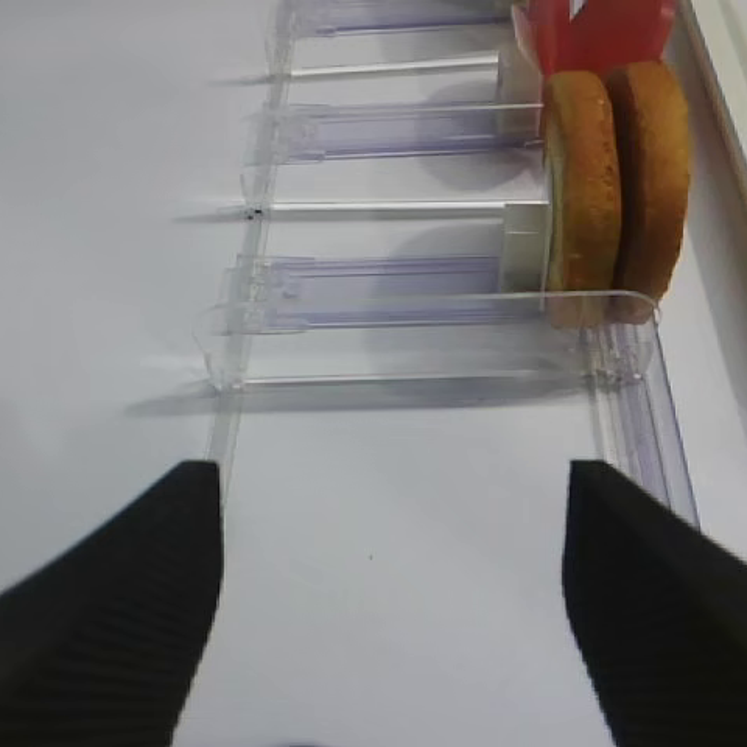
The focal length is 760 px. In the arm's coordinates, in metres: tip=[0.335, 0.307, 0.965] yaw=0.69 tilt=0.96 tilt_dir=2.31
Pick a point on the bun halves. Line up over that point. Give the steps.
Bun halves: pixel (613, 187)
Spot straight below the gripper: (423, 687)
Error right in the picture ≈ 0.072 m
Error up in the picture ≈ 0.142 m
Picture right, in the arm's axes = (cos(yaw), sin(yaw)) = (cos(0.69), sin(0.69)) = (0.771, 0.637)
Picture up, in the arm's axes = (-sin(yaw), cos(yaw)) = (-0.637, 0.771)
Move = error right × picture right + error up × picture up = 0.072 × (0.771, 0.637) + 0.142 × (-0.637, 0.771) = (-0.035, 0.155) m
New position = tip + move = (0.335, 0.307) + (-0.035, 0.155) = (0.300, 0.462) m
Length of the move = √((-0.035)² + 0.155²) = 0.159 m
Lined up before moving (within 0.02 m)? 0.159 ≥ 0.02, so no
